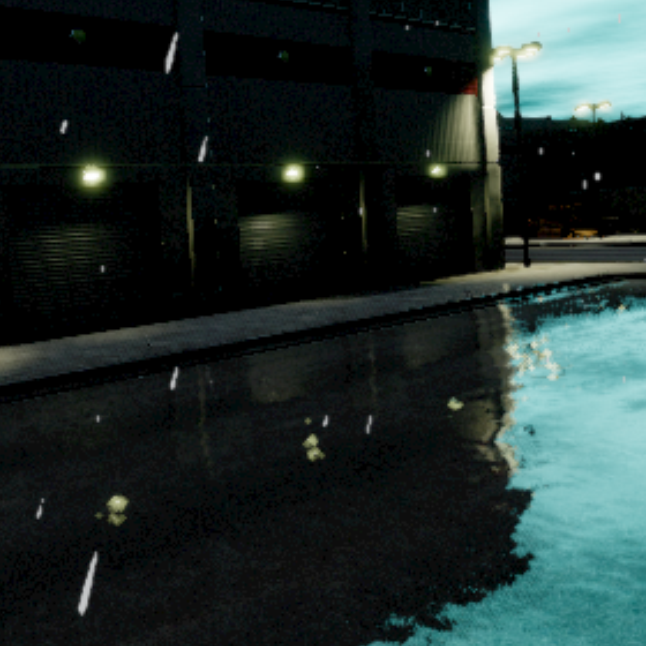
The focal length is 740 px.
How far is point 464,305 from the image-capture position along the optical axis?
2426cm

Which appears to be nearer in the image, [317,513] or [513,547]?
[513,547]

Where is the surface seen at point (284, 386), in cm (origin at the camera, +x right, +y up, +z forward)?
(-81, -115, 1440)

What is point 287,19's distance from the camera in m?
25.6

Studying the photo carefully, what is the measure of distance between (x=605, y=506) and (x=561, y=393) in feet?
16.1

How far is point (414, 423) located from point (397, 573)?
4.77 meters

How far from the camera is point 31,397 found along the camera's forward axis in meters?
14.2

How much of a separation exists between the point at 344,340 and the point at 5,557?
12.8m

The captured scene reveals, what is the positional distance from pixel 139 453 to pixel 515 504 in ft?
16.6

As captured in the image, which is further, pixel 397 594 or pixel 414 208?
pixel 414 208

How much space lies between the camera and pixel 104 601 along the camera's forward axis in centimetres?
647

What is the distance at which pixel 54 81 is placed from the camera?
19.8 meters

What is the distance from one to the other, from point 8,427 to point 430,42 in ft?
83.2

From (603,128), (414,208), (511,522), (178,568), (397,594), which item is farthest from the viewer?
(603,128)

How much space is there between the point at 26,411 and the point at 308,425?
5.35m

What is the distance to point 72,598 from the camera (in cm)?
651

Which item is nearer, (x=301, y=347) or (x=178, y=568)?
(x=178, y=568)

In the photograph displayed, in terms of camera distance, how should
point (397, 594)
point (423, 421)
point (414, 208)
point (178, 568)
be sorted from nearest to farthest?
point (397, 594) < point (178, 568) < point (423, 421) < point (414, 208)

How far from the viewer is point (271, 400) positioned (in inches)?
525

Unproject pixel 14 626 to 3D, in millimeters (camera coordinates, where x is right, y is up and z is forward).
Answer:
(-2544, -2455, 6072)

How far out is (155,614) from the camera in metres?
6.25

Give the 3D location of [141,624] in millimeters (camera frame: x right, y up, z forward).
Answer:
(-1493, -2388, 6117)

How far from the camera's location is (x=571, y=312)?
2235 centimetres
